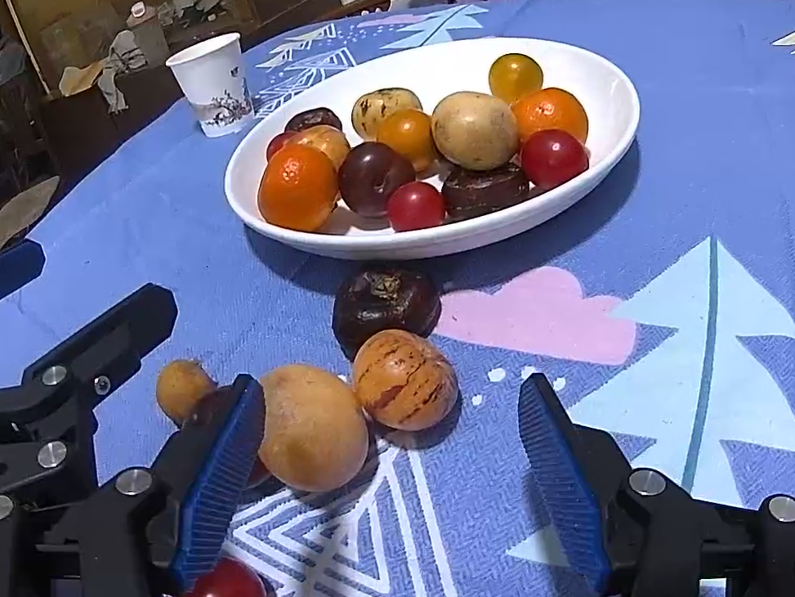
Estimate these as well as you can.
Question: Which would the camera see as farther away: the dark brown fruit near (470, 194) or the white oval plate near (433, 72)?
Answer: white oval plate

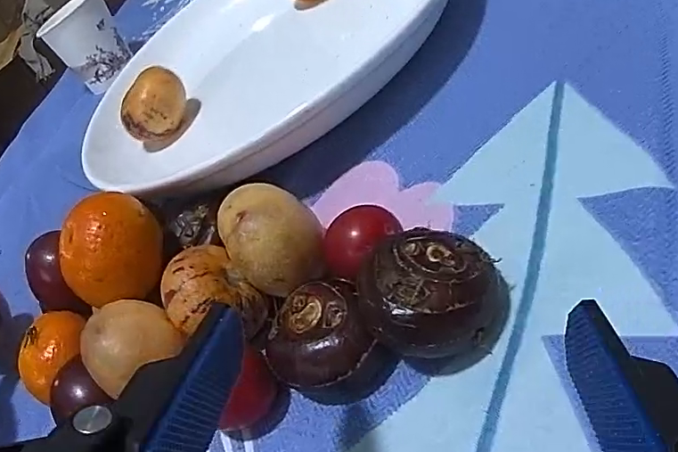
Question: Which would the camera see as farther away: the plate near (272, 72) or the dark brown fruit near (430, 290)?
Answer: plate

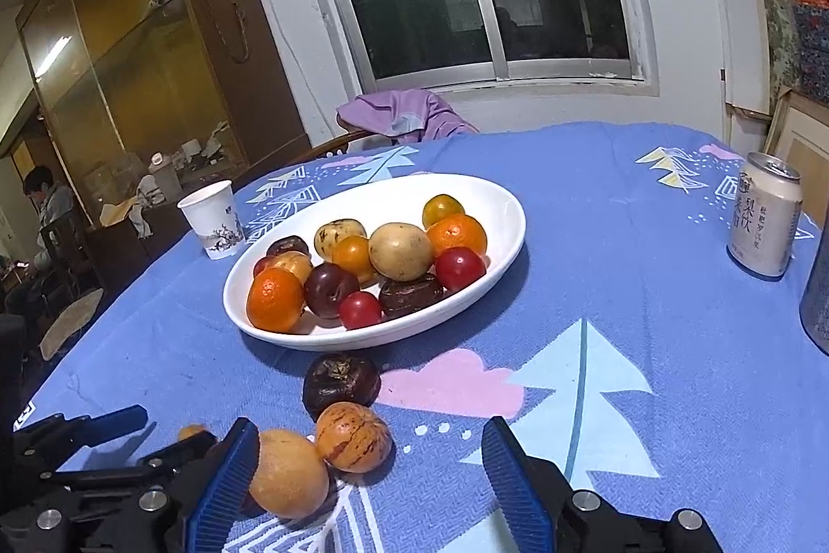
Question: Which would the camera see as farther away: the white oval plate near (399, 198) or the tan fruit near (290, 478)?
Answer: white oval plate

